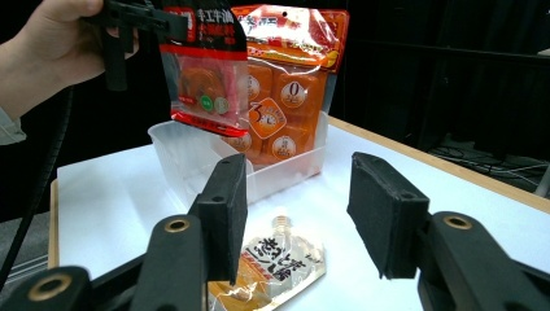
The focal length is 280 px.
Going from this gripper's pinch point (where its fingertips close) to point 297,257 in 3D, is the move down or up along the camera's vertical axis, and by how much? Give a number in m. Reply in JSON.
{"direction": "down", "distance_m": 0.098}

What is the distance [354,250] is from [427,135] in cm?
160.4

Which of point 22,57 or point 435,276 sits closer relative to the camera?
point 435,276

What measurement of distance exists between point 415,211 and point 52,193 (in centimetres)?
51.1

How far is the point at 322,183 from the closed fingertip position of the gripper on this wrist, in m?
0.316

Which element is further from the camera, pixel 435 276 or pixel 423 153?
pixel 423 153

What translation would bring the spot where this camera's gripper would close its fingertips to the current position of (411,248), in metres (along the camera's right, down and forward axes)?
(0.025, 0.016, -0.043)

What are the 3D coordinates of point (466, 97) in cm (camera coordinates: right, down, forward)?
(129.5, -39.0, 189.0)

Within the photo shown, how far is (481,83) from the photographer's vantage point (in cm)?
179.0

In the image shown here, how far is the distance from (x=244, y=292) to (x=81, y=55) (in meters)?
0.332

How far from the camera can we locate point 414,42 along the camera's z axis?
145.0 cm

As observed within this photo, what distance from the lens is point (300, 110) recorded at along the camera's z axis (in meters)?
0.416

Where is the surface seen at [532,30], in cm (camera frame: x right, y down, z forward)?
(143.6, -69.7, 156.4)

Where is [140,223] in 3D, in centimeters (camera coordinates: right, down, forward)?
(-16.7, 8.5, 35.1)

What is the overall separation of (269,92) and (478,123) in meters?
2.039

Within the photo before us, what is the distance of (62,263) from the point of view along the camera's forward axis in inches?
11.79

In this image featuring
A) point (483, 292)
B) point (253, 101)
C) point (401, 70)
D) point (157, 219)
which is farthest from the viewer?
point (401, 70)

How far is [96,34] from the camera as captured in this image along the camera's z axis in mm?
338

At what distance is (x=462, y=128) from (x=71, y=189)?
2271 millimetres

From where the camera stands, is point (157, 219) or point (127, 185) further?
point (127, 185)

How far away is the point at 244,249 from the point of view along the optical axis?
300 millimetres

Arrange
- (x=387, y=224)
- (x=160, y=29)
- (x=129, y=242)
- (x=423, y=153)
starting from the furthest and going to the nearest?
(x=423, y=153), (x=129, y=242), (x=160, y=29), (x=387, y=224)

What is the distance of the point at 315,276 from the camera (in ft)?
0.884

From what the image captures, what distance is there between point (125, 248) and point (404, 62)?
1601mm

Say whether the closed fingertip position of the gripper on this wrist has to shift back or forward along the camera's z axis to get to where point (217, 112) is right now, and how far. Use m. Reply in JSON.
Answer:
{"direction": "forward", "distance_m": 0.199}

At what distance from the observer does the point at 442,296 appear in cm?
6.1

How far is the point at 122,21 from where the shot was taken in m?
0.287
